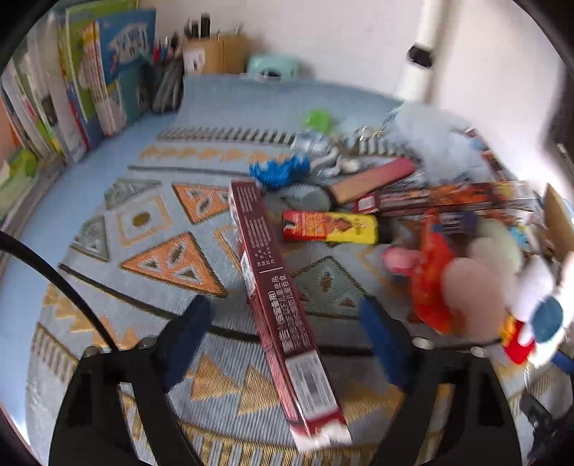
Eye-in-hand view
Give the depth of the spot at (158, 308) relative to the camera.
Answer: 11.4 cm.
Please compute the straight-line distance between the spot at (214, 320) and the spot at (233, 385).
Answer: 3.8 cm.
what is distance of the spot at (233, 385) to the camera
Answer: 9.3 cm.
